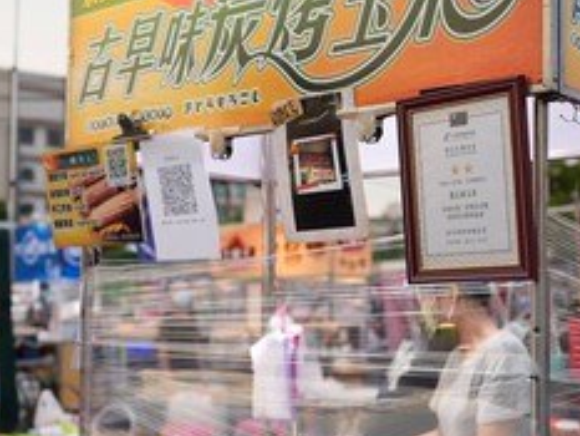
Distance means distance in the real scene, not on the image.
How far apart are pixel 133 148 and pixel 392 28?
108 cm

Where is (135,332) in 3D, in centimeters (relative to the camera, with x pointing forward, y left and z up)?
(339, 56, -41)

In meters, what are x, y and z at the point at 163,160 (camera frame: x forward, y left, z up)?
(3.22, 0.43, 0.19)

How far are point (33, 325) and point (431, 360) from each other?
16787 millimetres

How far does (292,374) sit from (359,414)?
27 centimetres

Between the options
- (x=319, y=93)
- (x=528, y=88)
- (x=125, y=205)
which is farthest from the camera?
(x=125, y=205)

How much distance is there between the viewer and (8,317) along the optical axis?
883 centimetres

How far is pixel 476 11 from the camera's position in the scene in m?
2.45

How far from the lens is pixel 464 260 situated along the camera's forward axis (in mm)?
2321

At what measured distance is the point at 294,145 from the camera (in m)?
2.80

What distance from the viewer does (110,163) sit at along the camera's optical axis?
11.0 feet

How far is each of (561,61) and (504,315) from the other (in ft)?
4.57

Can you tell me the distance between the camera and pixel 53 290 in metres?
17.6

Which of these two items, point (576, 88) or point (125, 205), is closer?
point (576, 88)

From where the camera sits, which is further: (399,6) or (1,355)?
(1,355)

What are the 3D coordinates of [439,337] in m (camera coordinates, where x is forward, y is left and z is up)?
(3.44, -0.53, -0.43)

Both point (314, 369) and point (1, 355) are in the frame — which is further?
point (1, 355)

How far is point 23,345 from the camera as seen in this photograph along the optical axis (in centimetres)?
1444

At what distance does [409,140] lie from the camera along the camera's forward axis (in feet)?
7.98

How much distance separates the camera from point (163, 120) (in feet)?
10.6

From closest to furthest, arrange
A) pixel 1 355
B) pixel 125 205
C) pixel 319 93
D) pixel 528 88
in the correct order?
pixel 528 88
pixel 319 93
pixel 125 205
pixel 1 355

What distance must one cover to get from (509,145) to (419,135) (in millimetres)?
265

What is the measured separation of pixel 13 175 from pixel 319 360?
38.2ft
